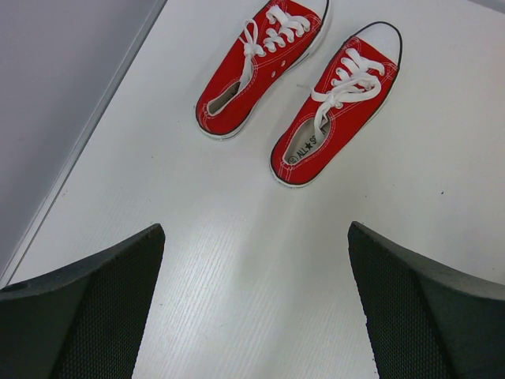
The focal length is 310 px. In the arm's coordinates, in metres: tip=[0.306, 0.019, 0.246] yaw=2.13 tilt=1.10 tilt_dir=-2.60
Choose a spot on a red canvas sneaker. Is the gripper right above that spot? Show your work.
Red canvas sneaker: pixel (286, 31)
Going straight down, the gripper lands at: (251, 248)
Error right in the image ~ 0.043 m
Error up in the image ~ 0.252 m
Image right, in the arm's axes = (cos(yaw), sin(yaw)) = (cos(2.13), sin(2.13)) = (-0.531, 0.848)
Image up, in the arm's axes = (-sin(yaw), cos(yaw)) = (-0.848, -0.531)
Move = error right * image right + error up * image up = 0.043 * (-0.531, 0.848) + 0.252 * (-0.848, -0.531) = (-0.237, -0.097) m
Target = tip + move = (0.306, 0.019) + (-0.237, -0.097) = (0.069, -0.078) m
Length of the move = sqrt((-0.237)**2 + (-0.097)**2) = 0.256 m
Lined up (within 0.02 m)? 0.256 >= 0.02, so no
